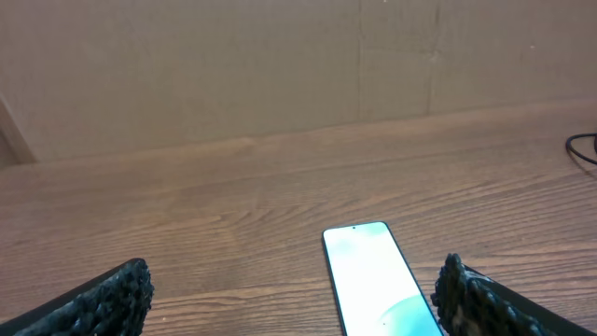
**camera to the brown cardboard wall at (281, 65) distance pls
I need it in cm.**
56.9 centimeters

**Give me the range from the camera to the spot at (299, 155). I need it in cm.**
53.4 centimeters

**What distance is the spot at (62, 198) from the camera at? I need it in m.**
0.488 meters

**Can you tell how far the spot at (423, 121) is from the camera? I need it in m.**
0.606 meters

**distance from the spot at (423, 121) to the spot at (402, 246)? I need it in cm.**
35.9 centimeters

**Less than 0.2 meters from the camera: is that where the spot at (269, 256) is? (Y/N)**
N

